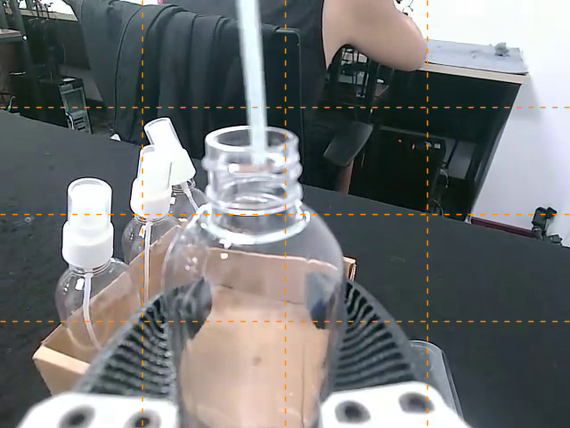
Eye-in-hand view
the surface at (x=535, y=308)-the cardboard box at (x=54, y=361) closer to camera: the cardboard box at (x=54, y=361)
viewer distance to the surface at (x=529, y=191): 139.2 cm
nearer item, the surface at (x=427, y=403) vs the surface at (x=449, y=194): the surface at (x=427, y=403)
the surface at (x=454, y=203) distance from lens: 163.4 cm
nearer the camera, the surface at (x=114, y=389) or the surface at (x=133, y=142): the surface at (x=114, y=389)
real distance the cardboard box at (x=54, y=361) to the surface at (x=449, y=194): 166.0 cm
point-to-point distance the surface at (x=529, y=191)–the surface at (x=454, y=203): 28.8 cm
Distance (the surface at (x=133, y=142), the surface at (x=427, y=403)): 69.6 cm
